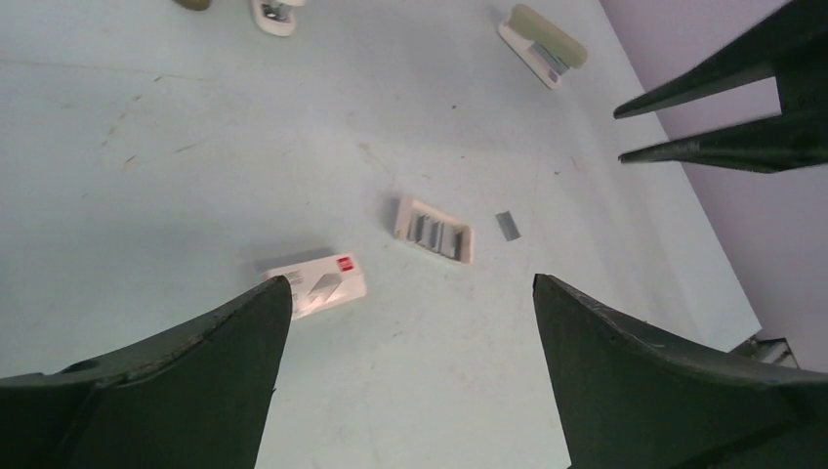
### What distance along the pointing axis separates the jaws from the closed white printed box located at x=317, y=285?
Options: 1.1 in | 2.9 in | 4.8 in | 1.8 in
1.8 in

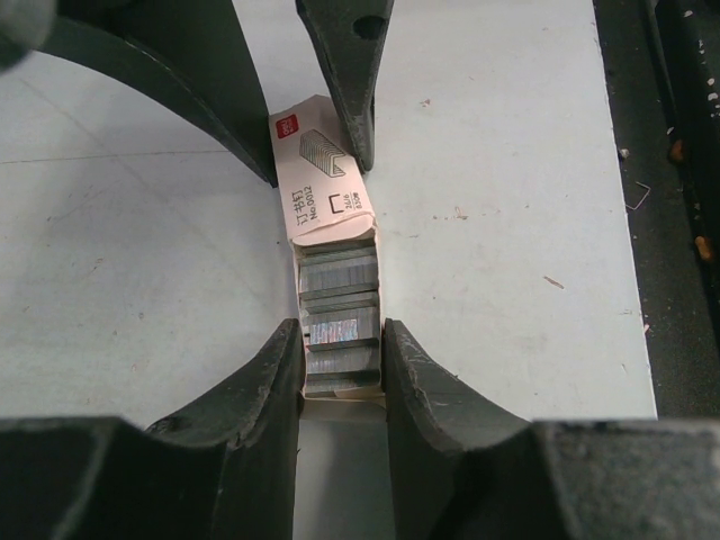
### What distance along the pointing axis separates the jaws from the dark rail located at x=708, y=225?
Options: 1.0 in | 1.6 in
1.6 in

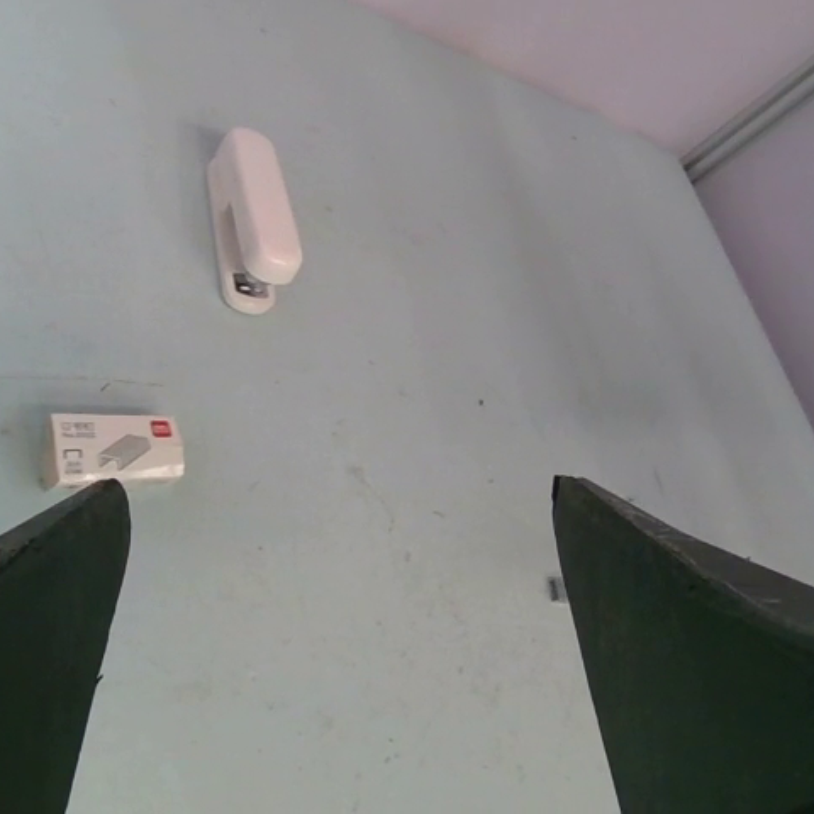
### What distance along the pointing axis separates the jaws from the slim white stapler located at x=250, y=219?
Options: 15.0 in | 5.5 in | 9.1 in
9.1 in

